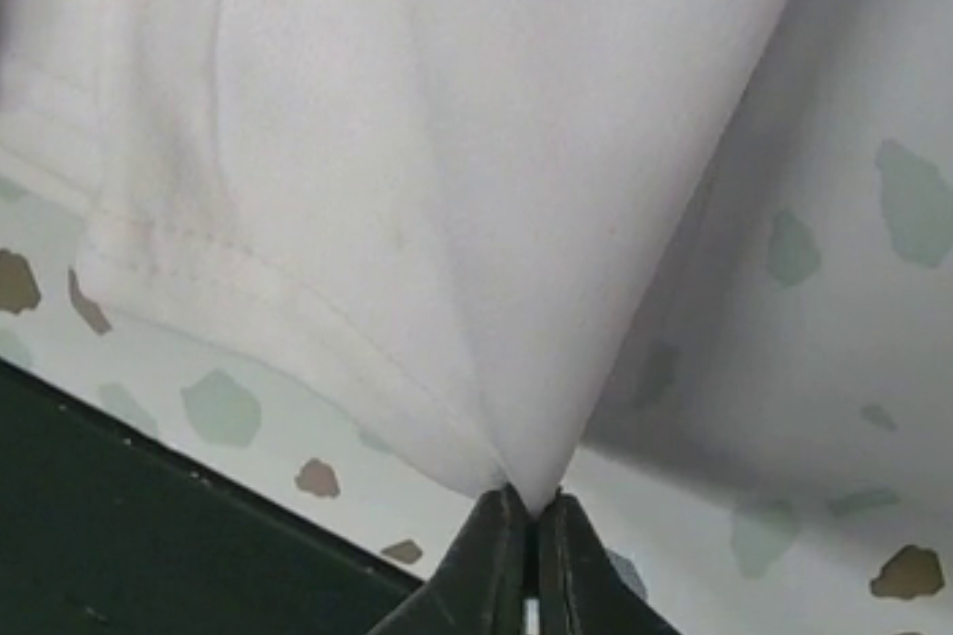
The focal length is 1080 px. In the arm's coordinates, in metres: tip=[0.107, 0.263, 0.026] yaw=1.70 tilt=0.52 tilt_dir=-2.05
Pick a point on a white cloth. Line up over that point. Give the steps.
White cloth: pixel (360, 47)
Where the gripper would land: (591, 442)
Error right in the picture: about -0.027 m
Error up in the picture: about 0.060 m
Picture right, in the arm's axes = (cos(yaw), sin(yaw)) = (cos(1.70), sin(1.70)) = (-0.129, 0.992)
Picture up, in the arm's axes = (-sin(yaw), cos(yaw)) = (-0.992, -0.129)
Move = error right * picture right + error up * picture up = -0.027 * (-0.129, 0.992) + 0.060 * (-0.992, -0.129) = (-0.056, -0.035) m
Goal = tip + move = (0.107, 0.263) + (-0.056, -0.035) = (0.051, 0.228) m
Distance to move = sqrt((-0.056)^2 + (-0.035)^2) = 0.066 m
Lined up before moving (within 0.02 m)? 0.066 >= 0.02, so no
